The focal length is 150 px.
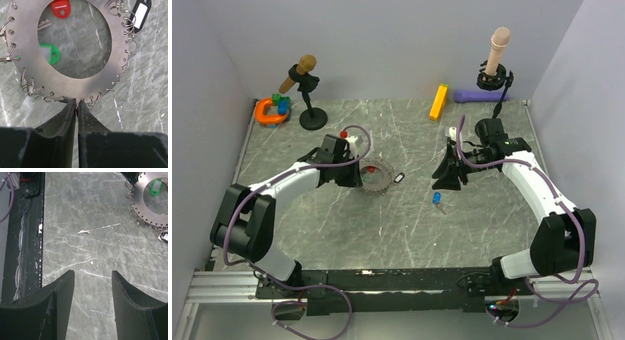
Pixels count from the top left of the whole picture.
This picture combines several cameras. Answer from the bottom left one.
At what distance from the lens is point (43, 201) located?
1.549ft

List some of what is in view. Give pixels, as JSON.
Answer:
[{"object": "keyring", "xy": [140, 205]}]

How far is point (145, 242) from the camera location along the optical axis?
327 mm

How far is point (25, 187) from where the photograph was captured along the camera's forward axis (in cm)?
50.2

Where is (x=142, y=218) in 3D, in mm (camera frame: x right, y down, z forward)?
(133, -85, 335)

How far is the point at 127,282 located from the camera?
10.8 centimetres

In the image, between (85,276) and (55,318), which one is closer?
(55,318)

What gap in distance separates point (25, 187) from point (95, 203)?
254 millimetres

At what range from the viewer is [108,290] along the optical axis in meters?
0.327

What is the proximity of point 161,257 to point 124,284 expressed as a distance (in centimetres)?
24.5

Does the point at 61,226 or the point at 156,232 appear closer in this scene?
the point at 156,232

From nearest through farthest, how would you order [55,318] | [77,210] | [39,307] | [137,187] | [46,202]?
[39,307] < [55,318] < [137,187] < [77,210] < [46,202]

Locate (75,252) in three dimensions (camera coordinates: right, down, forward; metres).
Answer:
(-0.020, -0.009, 0.383)

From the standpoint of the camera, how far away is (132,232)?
344 mm

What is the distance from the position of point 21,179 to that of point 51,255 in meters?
0.296

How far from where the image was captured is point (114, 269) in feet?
1.101

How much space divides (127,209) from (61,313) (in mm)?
327

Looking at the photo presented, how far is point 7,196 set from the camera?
20.82 inches
